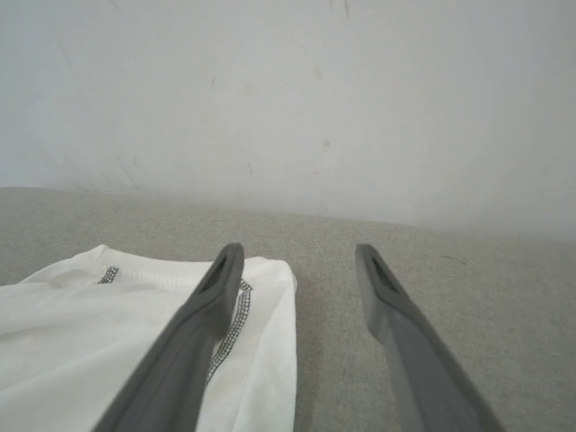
- what depth is pixel column 398, row 189 at
Tell me briefly.
- The camera is separated from pixel column 398, row 189 by 399 mm.
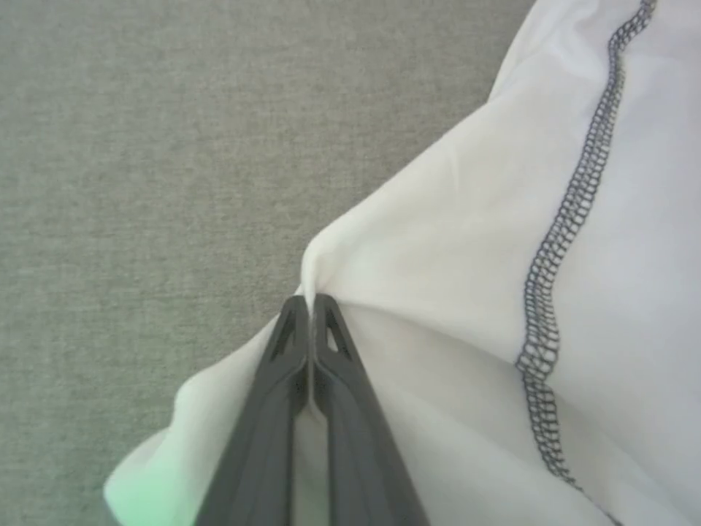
- what depth is pixel column 590, row 161 at
Tell me briefly.
- The camera is separated from pixel column 590, row 161 by 119 mm.
